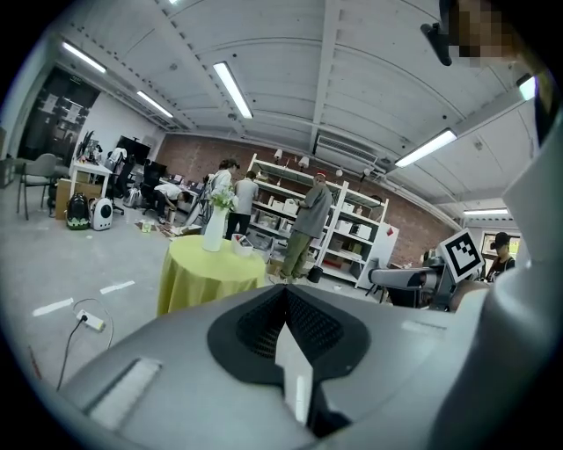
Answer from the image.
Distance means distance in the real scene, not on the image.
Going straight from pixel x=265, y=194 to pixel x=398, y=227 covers 3.60 m.
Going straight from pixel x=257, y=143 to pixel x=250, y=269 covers 3.46 m.
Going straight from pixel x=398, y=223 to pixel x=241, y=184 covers 3.90 m.
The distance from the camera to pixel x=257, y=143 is 3.14 m.
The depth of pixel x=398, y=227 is 2.88 m.
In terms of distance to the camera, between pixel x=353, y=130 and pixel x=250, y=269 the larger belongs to pixel x=353, y=130.
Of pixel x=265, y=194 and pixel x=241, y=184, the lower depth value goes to pixel x=241, y=184.
